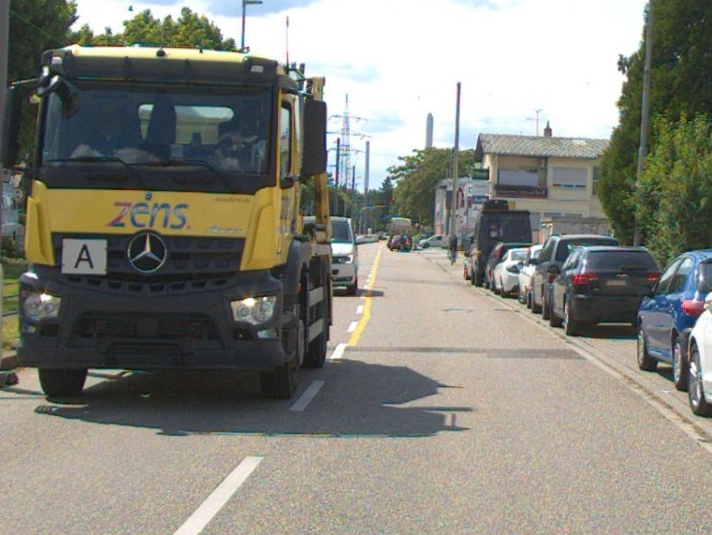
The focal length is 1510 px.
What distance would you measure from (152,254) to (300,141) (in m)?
2.11

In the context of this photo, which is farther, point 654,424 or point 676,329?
point 676,329

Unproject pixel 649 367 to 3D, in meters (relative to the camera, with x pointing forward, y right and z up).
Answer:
(18.12, 3.56, -1.17)

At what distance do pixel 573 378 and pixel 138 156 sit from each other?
17.9 ft

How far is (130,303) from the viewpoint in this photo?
13767 millimetres

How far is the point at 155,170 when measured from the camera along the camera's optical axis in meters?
14.1

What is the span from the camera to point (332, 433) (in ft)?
40.0

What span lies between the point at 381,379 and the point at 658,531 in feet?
29.2

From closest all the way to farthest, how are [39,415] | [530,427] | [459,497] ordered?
[459,497], [530,427], [39,415]

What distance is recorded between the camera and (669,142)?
5460 cm

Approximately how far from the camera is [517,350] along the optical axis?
2112cm

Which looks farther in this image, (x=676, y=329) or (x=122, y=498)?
(x=676, y=329)

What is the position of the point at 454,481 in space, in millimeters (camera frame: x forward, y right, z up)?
(9783, 638, -1315)

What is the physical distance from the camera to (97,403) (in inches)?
566

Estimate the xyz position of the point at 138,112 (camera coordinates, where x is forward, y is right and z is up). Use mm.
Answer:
(15975, -2219, 1519)

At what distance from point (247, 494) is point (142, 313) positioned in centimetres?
509

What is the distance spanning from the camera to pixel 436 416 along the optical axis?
43.8 ft

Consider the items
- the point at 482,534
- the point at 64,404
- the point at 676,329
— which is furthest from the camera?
the point at 676,329

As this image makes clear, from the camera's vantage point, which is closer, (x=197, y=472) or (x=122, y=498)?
(x=122, y=498)

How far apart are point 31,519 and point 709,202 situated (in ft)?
140

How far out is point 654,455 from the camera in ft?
35.8

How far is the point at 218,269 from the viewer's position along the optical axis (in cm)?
1408

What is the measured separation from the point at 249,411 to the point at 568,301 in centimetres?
1249
